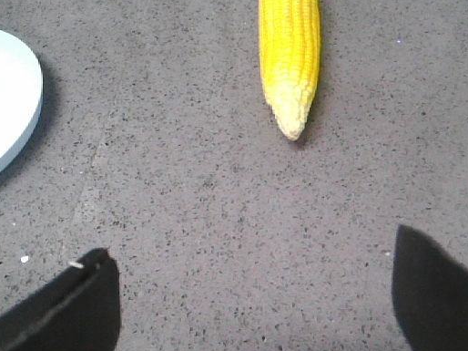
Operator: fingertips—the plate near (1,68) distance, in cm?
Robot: 33.8 centimeters
